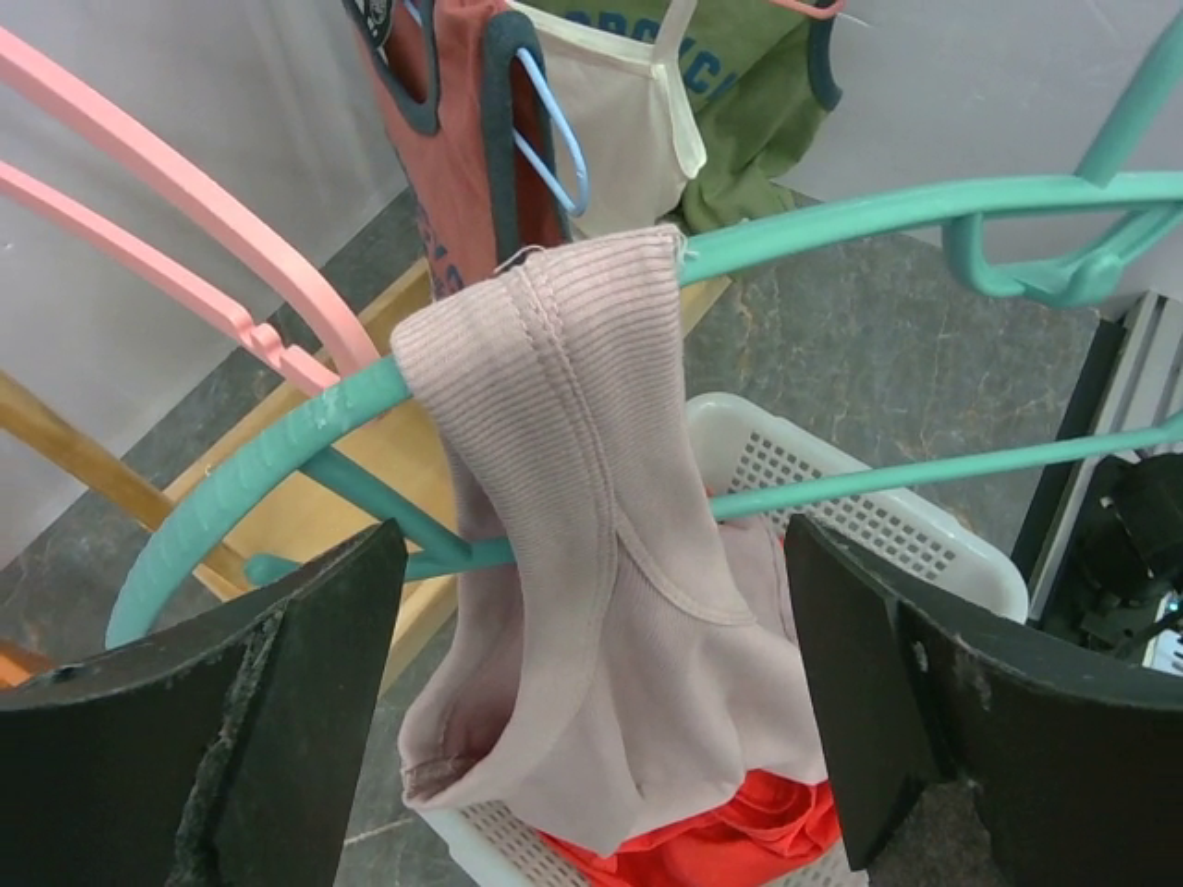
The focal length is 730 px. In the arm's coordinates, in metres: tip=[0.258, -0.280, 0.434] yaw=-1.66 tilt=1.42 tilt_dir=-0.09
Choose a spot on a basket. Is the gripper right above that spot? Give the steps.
Basket: at (749, 448)
Going straight down, the gripper lands at: (628, 779)
Error right in the picture ≈ 0.098 m
Error up in the picture ≈ 0.219 m
Picture right, in the arm's axes = (cos(yaw), sin(yaw)) = (cos(-1.66), sin(-1.66)) = (-0.089, -0.996)
Picture up, in the arm's axes = (-sin(yaw), cos(yaw)) = (0.996, -0.089)
Move = error right × picture right + error up × picture up = 0.098 × (-0.089, -0.996) + 0.219 × (0.996, -0.089) = (0.209, -0.117) m
New position = tip + move = (0.258, -0.280) + (0.209, -0.117) = (0.467, -0.397) m
Length of the move = √(0.209² + (-0.117)²) = 0.240 m
Lined up (within 0.02 m)? 0.240 ≥ 0.02, so no
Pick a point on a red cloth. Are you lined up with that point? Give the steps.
Red cloth: at (779, 823)
Going straight down, the gripper lands at: (628, 779)
Error right in the picture ≈ 0.089 m
Error up in the picture ≈ -0.034 m
Picture right, in the arm's axes = (cos(yaw), sin(yaw)) = (cos(-1.66), sin(-1.66)) = (-0.089, -0.996)
Picture up, in the arm's axes = (-sin(yaw), cos(yaw)) = (0.996, -0.089)
Move = error right × picture right + error up × picture up = 0.089 × (-0.089, -0.996) + (-0.034) × (0.996, -0.089) = (-0.042, -0.086) m
New position = tip + move = (0.258, -0.280) + (-0.042, -0.086) = (0.216, -0.366) m
Length of the move = √((-0.042)² + (-0.086)²) = 0.096 m
Lined up (within 0.02 m)? 0.096 ≥ 0.02, so no
